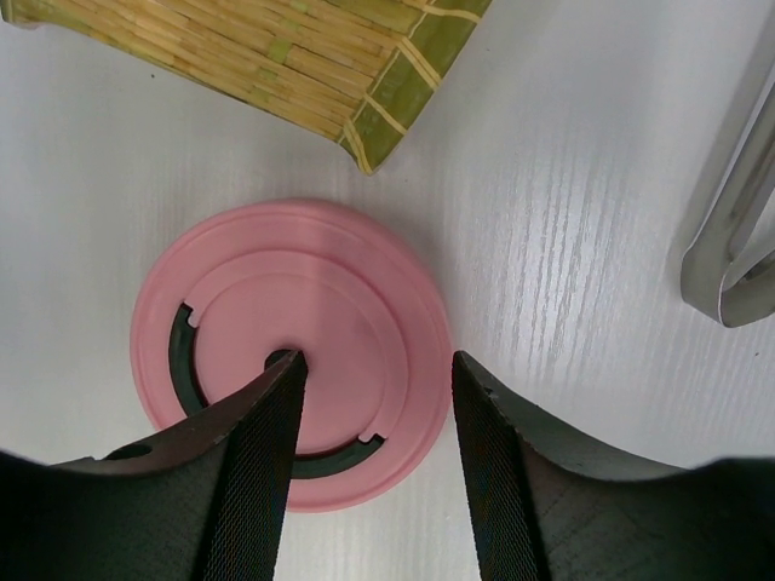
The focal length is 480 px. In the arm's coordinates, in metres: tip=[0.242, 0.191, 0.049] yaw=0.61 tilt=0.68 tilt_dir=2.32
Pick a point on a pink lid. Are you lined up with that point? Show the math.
Pink lid: pixel (264, 279)
Going straight down, the gripper lands at: (377, 354)
Error right in the picture ≈ -0.037 m
Error up in the picture ≈ 0.024 m
Picture right, in the arm's axes = (cos(yaw), sin(yaw)) = (cos(0.61), sin(0.61)) = (0.820, 0.573)
Picture up, in the arm's axes = (-sin(yaw), cos(yaw)) = (-0.573, 0.820)
Move = error right × picture right + error up × picture up = -0.037 × (0.820, 0.573) + 0.024 × (-0.573, 0.820) = (-0.044, -0.002) m
New position = tip + move = (0.242, 0.191) + (-0.044, -0.002) = (0.198, 0.189) m
Distance to move = √((-0.044)² + (-0.002)²) = 0.044 m
Lined up (within 0.02 m)? 0.044 ≥ 0.02, so no
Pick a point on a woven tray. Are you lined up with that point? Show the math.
Woven tray: pixel (348, 69)
Going straight down, the gripper lands at: (377, 354)
Error right in the picture ≈ -0.010 m
Error up in the picture ≈ 0.087 m
Picture right, in the arm's axes = (cos(yaw), sin(yaw)) = (cos(0.61), sin(0.61)) = (0.820, 0.573)
Picture up, in the arm's axes = (-sin(yaw), cos(yaw)) = (-0.573, 0.820)
Move = error right × picture right + error up × picture up = -0.010 × (0.820, 0.573) + 0.087 × (-0.573, 0.820) = (-0.058, 0.066) m
New position = tip + move = (0.242, 0.191) + (-0.058, 0.066) = (0.184, 0.257) m
Distance to move = √((-0.058)² + 0.066²) = 0.088 m
Lined up (within 0.02 m)? 0.088 ≥ 0.02, so no
